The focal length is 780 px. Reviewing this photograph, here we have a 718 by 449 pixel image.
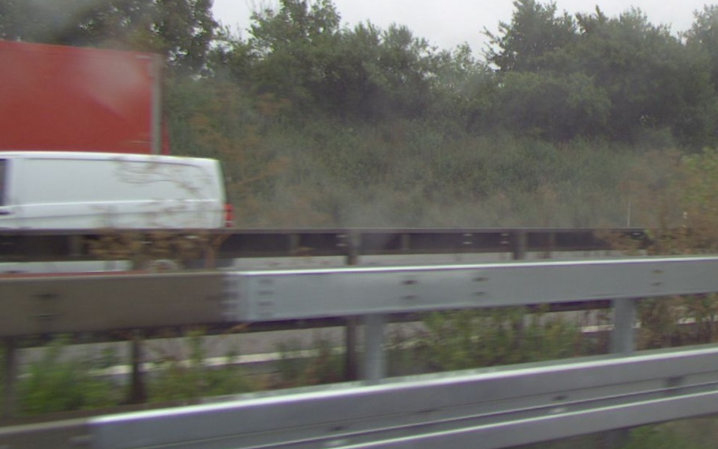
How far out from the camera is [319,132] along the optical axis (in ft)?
97.8

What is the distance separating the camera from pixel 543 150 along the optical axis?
104ft

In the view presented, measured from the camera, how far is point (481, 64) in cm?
3278

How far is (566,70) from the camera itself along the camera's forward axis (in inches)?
1484

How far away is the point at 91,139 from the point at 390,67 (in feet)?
59.0

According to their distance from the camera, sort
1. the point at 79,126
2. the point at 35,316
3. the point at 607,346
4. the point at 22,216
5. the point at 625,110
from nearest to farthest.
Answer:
the point at 35,316 < the point at 607,346 < the point at 22,216 < the point at 79,126 < the point at 625,110

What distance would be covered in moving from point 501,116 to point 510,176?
15.8 feet

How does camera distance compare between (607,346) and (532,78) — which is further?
(532,78)

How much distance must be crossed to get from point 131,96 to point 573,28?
30959 millimetres

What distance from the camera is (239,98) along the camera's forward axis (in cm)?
1549

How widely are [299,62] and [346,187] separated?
69.7 ft

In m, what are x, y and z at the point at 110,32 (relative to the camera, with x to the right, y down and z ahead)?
(-8.66, -6.61, 29.40)

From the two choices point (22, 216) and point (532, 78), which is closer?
point (22, 216)

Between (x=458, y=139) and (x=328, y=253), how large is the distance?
27.4 metres

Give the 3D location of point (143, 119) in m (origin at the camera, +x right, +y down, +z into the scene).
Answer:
(-3.81, -1.85, 14.90)

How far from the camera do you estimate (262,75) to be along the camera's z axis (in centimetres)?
1549

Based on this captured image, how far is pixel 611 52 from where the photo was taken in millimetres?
35304

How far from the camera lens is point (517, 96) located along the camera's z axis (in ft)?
118

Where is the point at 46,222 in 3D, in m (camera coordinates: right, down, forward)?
(-3.89, -0.04, 10.77)

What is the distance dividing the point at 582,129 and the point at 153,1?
19566 mm

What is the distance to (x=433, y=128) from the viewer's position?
102ft

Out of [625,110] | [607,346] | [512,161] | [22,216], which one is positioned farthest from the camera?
[625,110]

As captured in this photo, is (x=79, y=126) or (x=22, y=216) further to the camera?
(x=79, y=126)
